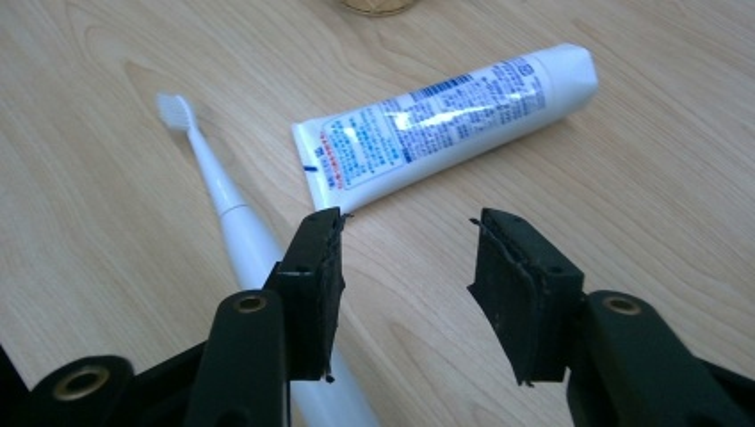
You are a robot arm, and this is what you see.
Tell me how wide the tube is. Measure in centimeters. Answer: 4.0
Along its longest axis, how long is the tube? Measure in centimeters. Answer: 15.5
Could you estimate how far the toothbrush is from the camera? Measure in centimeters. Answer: 17.9
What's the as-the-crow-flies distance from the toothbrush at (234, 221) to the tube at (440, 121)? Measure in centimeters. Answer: 10.9
